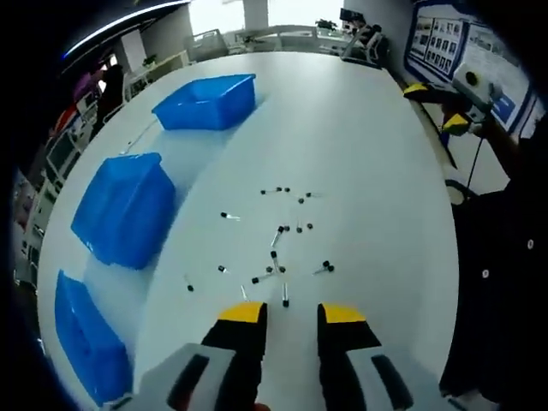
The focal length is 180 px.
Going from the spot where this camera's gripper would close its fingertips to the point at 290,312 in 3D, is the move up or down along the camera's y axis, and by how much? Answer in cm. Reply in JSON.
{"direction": "down", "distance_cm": 2.0}

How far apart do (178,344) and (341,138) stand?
301 mm

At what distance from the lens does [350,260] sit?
0.481 ft

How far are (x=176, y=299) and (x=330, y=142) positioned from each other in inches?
9.73

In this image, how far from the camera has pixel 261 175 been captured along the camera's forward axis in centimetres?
18.9

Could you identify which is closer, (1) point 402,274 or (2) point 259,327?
(2) point 259,327

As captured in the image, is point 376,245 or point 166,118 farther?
point 166,118

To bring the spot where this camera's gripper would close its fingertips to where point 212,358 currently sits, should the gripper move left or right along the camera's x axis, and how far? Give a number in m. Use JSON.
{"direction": "left", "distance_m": 0.028}

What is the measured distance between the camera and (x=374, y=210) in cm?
16.8

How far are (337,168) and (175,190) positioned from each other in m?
0.193

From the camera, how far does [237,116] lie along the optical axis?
23.6cm

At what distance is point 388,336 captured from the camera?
11.4 centimetres

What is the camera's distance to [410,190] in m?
0.179

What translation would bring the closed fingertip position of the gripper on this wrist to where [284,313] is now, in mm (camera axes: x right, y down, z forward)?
(1, 21, 5)

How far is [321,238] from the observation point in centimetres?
15.6

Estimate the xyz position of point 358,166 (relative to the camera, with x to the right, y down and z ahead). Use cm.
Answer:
(8.4, -6.6, 19.3)

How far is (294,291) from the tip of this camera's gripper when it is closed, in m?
0.016

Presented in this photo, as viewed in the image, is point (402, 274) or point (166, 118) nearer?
point (402, 274)

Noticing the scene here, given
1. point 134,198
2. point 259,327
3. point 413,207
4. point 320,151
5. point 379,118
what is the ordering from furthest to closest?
point 379,118
point 320,151
point 413,207
point 134,198
point 259,327

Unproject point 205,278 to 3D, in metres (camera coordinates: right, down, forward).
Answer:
(-0.071, 0.049, 0.142)

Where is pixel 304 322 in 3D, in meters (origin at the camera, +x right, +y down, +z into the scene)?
(0.014, 0.078, 0.126)

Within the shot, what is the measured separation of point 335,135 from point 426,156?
6.27 inches

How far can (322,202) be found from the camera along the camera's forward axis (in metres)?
0.172

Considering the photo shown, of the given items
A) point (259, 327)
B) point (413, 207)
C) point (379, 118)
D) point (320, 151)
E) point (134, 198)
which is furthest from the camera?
point (379, 118)

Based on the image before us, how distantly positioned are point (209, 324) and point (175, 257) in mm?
72

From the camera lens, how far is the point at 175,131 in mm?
245

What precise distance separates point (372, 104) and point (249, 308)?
1.260 feet
